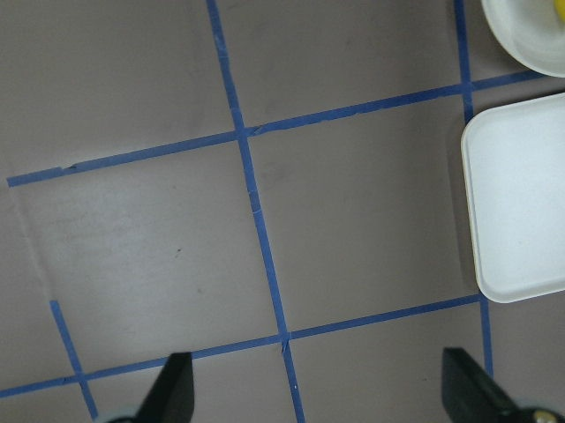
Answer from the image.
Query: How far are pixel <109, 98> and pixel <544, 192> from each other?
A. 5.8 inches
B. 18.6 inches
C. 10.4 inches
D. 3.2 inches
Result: B. 18.6 inches
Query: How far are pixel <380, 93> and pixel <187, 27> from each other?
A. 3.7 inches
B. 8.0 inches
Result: B. 8.0 inches
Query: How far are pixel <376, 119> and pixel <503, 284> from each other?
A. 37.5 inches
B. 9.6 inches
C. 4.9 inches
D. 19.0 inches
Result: B. 9.6 inches
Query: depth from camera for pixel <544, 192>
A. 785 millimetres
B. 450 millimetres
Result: B. 450 millimetres
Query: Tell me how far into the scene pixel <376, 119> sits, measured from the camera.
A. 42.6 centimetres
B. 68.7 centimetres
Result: A. 42.6 centimetres
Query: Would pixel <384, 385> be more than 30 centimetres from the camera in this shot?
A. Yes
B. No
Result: A. Yes
